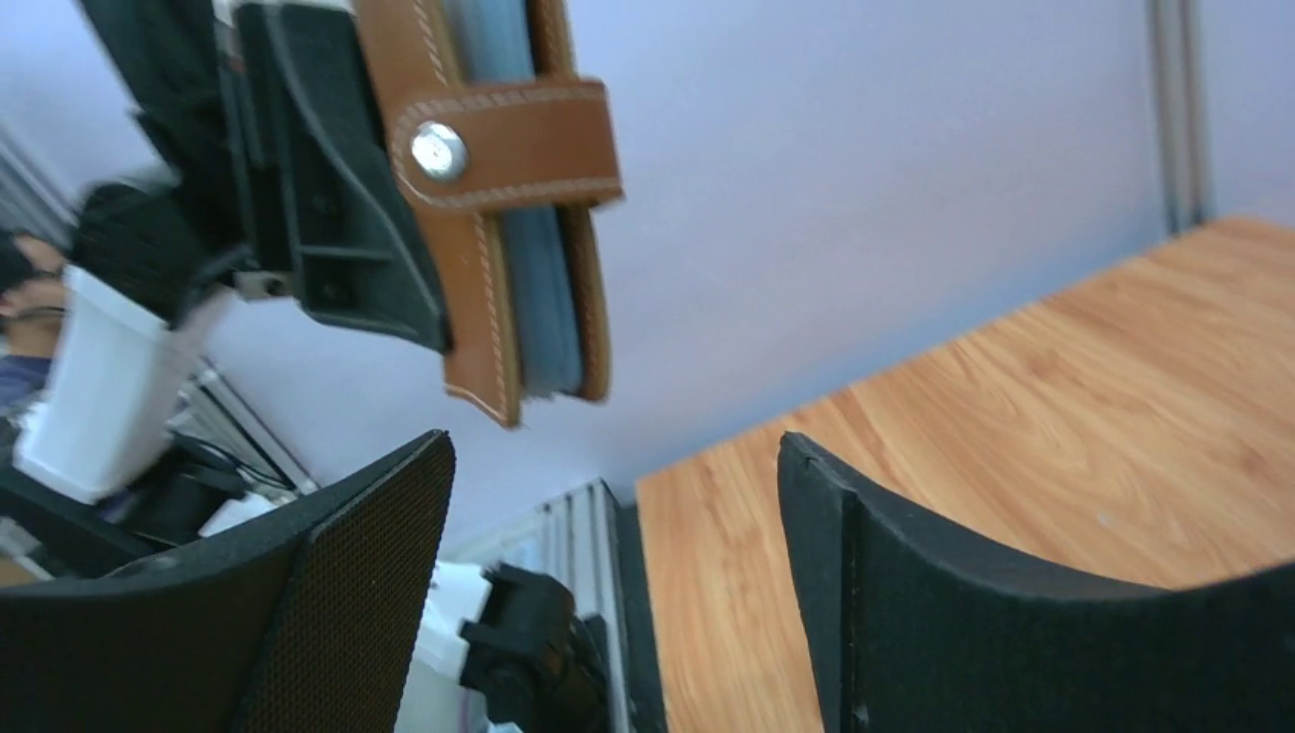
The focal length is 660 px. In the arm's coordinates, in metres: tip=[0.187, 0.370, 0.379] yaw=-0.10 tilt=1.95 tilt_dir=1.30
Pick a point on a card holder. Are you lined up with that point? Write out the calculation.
Card holder: pixel (497, 145)
Going straight down, the gripper lands at: (615, 448)
Error right in the image ~ 0.006 m (measured parallel to the ground, though from here the point appears left of the landing spot)
Error up in the image ~ -0.001 m
Image right, in the arm's axes = (cos(yaw), sin(yaw)) = (cos(-0.10), sin(-0.10)) = (0.995, -0.100)
Image up, in the arm's axes = (-sin(yaw), cos(yaw)) = (0.100, 0.995)
Move = error right * image right + error up * image up = 0.006 * (0.995, -0.100) + (-0.001) * (0.100, 0.995) = (0.006, -0.002) m
Target = tip + move = (0.187, 0.370) + (0.006, -0.002) = (0.193, 0.368) m
Length of the move = sqrt(0.006**2 + (-0.002)**2) = 0.006 m
Lined up (within 0.02 m)? 0.006 < 0.02, so yes
